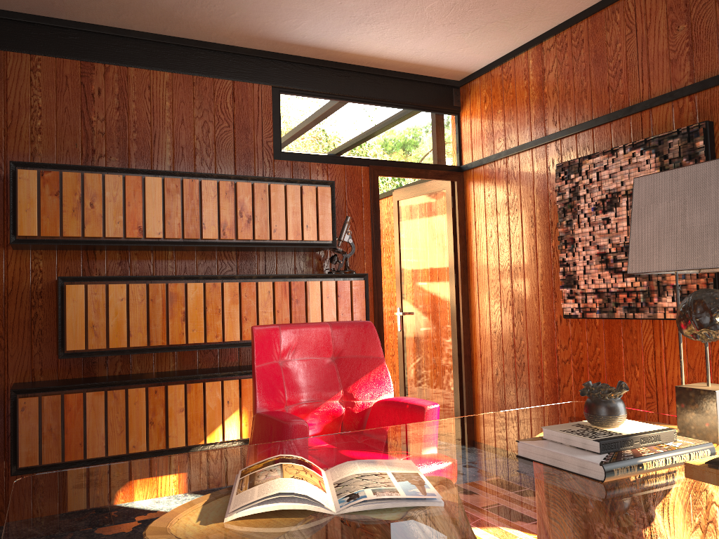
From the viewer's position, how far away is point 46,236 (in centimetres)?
293

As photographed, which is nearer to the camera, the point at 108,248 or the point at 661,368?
the point at 661,368

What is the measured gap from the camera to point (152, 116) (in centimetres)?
348

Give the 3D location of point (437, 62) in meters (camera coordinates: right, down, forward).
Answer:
(0.50, -1.35, 4.05)

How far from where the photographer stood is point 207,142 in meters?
3.61

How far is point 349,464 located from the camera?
1459 millimetres

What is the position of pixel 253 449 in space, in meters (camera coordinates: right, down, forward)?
(-0.30, 0.50, 1.74)

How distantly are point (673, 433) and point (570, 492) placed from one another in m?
0.41

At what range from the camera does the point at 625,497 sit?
123cm

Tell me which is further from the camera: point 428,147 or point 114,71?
point 428,147

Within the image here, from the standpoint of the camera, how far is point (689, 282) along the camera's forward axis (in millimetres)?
2771

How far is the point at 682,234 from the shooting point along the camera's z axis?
1.63m

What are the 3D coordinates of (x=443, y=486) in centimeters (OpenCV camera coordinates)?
(18, 47, 135)

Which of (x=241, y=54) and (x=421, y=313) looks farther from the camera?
(x=421, y=313)

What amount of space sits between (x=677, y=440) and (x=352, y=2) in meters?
2.59

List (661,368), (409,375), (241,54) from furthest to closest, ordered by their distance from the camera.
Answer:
1. (409,375)
2. (241,54)
3. (661,368)

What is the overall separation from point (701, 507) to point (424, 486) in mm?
519

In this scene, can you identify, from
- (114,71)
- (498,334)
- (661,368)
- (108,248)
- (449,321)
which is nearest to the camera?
(661,368)

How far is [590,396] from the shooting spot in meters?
1.58

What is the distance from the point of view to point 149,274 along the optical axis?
342 cm

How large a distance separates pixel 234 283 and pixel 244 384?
0.54 m

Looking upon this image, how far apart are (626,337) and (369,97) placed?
7.14ft

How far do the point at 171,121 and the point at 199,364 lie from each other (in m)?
1.38
